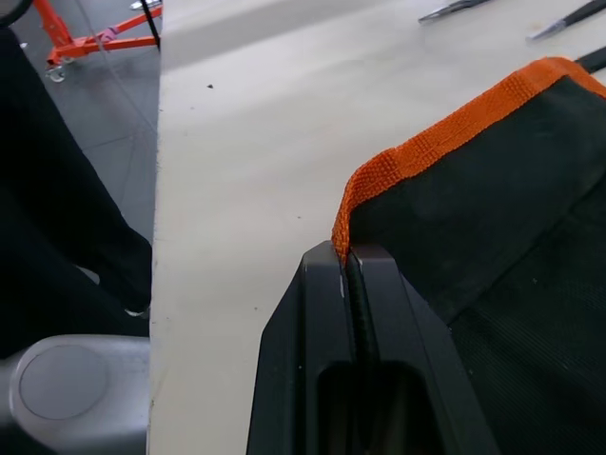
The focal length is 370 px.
> How far does the point at x=182, y=215 lie from the point of view of this shot, in mm?
175mm
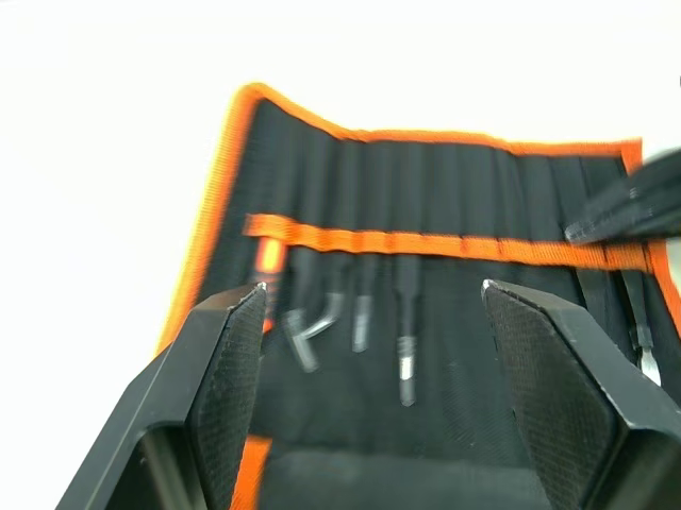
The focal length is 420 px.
> How far does the point at x=587, y=231 lie from the point of view of this shot, in mm?
183mm
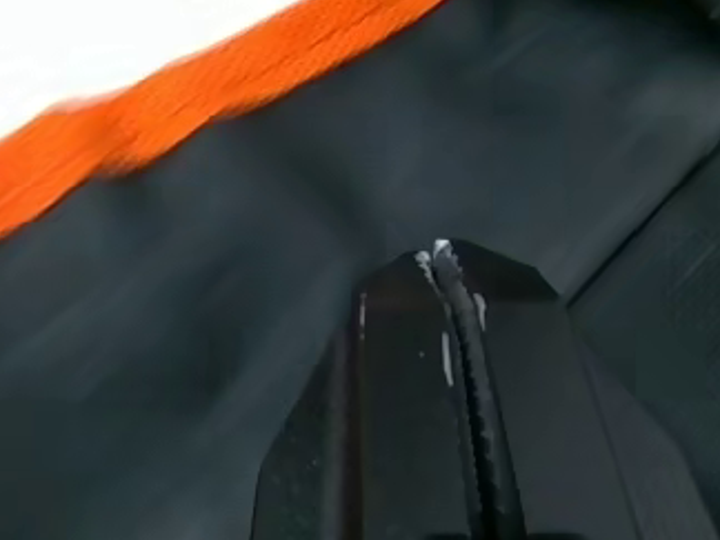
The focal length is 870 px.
> How far does the point at x=427, y=132 lie from the point of view of this shot, in mm?
115mm
